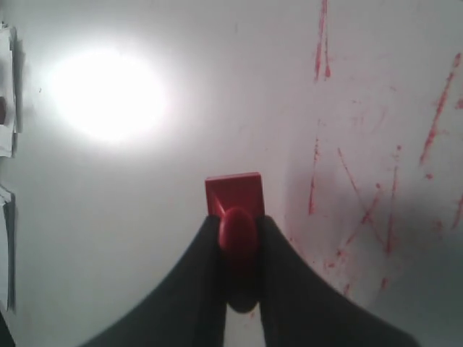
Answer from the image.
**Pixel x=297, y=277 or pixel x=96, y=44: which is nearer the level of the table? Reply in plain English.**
Pixel x=96, y=44 is lower.

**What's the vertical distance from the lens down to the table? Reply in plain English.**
It's 12.8 cm up.

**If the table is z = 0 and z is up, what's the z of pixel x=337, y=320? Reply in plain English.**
Its height is 6.9 cm.

